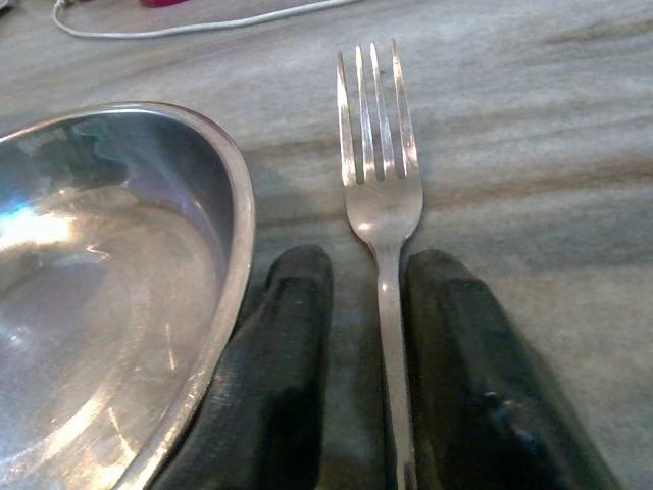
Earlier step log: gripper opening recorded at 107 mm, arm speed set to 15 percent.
Operator: Camera distance of point <294, 85>? Round it. Write numbers in words.
Robot: Seven inches
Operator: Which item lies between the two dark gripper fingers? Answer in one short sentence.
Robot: The handle of a metal fork lies between the two gripper fingers.
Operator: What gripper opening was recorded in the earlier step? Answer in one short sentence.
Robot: The recorded gripper opening was 107 mm.
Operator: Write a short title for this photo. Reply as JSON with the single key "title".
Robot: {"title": "Gripper Reaching for a Fork Beside a Metal Bowl"}
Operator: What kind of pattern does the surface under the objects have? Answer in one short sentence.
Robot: The surface has a streaky, wood-like grain pattern in grey and brown.
Operator: Give me the direct distance from the fork at <380, 184> to point <389, 27>. Round it. Write numbers in words.
Robot: Four inches
